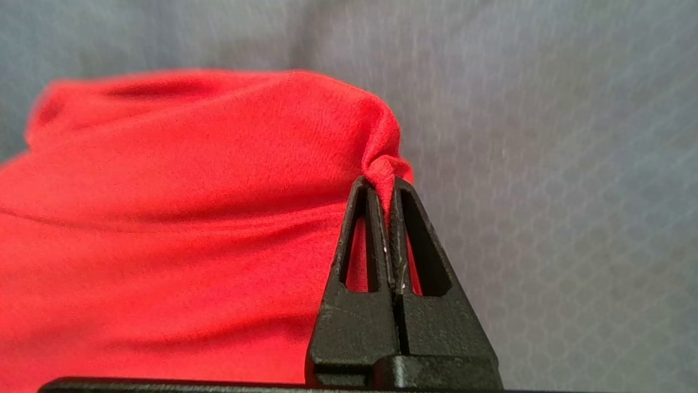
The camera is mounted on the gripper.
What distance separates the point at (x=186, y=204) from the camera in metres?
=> about 0.129 meters
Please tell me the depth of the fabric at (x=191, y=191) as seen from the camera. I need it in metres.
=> about 0.129 meters
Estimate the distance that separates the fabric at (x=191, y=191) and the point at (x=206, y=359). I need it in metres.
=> about 0.063 meters
